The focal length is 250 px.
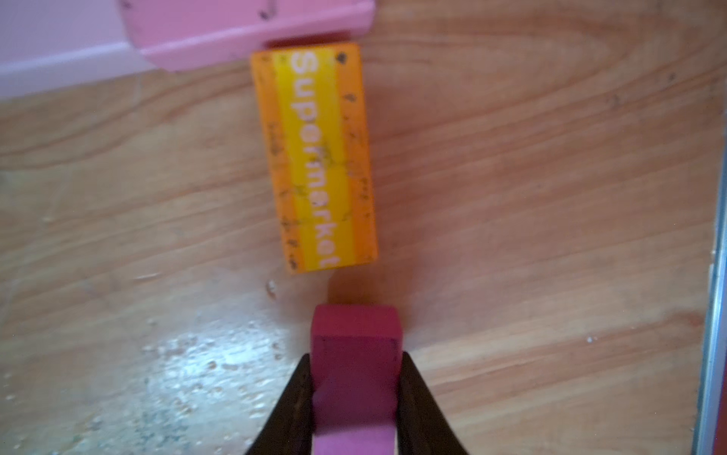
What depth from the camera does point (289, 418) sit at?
0.215ft

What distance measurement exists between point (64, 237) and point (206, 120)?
0.201ft

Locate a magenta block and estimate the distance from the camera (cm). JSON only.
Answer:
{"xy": [356, 327], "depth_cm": 8.0}

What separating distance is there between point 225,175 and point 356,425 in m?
0.086

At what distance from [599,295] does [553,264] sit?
0.028 metres

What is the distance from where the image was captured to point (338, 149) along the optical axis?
0.072 metres

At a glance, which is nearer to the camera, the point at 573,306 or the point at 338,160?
the point at 338,160

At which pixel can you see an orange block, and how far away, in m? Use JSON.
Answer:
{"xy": [314, 157], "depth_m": 0.071}

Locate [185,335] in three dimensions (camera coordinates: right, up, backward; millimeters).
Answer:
(-65, -39, -96)

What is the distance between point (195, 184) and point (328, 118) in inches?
2.02

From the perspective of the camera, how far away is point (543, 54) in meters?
0.089

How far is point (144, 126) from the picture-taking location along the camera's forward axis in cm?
8.1

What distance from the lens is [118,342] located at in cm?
9.4

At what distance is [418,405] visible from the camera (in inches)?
2.71

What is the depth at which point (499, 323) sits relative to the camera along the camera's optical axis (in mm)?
108

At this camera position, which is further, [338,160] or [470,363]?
[470,363]

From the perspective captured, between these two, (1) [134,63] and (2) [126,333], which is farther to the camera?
(2) [126,333]

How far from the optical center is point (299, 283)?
0.315ft

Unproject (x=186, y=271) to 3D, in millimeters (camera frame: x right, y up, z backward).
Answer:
(-61, -16, -91)
